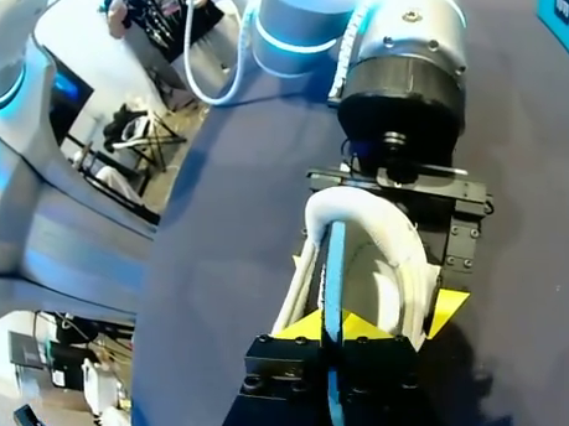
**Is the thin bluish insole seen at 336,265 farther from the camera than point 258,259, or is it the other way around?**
point 258,259

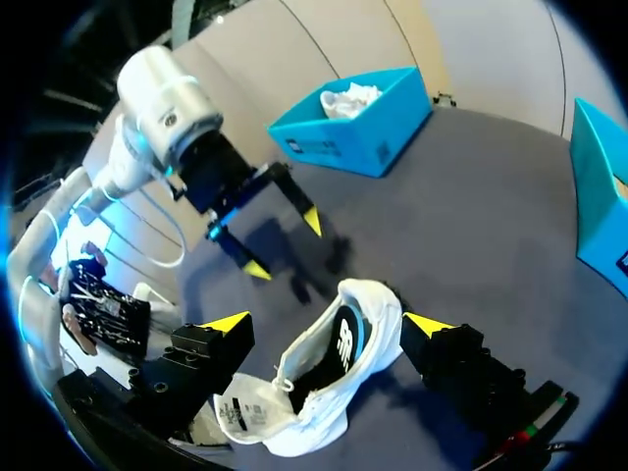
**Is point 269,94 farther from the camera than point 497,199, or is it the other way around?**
point 269,94

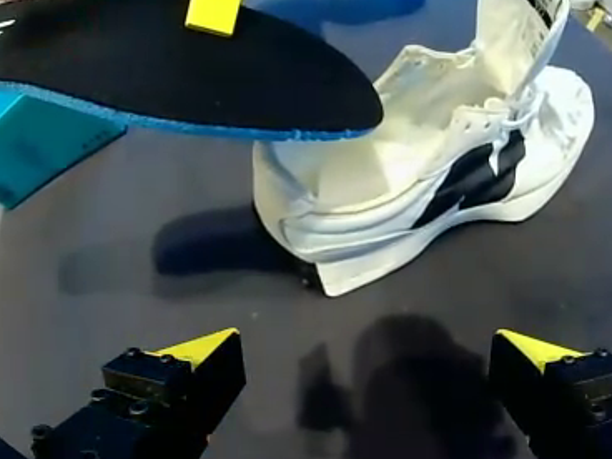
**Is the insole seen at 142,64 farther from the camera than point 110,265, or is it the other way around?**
point 110,265

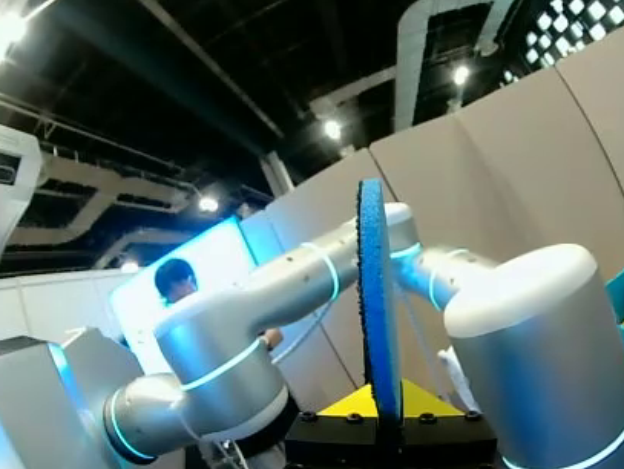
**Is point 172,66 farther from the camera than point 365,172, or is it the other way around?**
point 172,66

